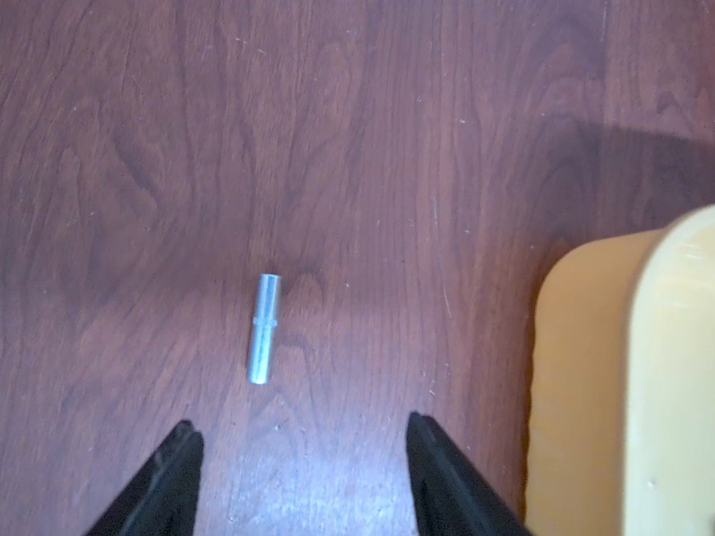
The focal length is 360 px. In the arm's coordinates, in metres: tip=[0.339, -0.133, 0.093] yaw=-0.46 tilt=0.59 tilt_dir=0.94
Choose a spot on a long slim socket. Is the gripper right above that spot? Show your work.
Long slim socket: pixel (267, 301)
Where the gripper would land: (291, 348)
Offset right in the image ≈ -0.012 m
Offset up in the image ≈ 0.023 m
Image right, in the arm's axes = (cos(yaw), sin(yaw)) = (cos(-0.46), sin(-0.46)) = (0.896, -0.444)
Image up, in the arm's axes = (-sin(yaw), cos(yaw)) = (0.444, 0.896)
Move = offset right × image right + offset up × image up = -0.012 × (0.896, -0.444) + 0.023 × (0.444, 0.896) = (-0.001, 0.026) m
Goal = tip + move = (0.339, -0.133) + (-0.001, 0.026) = (0.338, -0.107) m
Length of the move = √((-0.001)² + 0.026²) = 0.026 m
Lined up (within 0.02 m)? 0.026 ≥ 0.02, so no
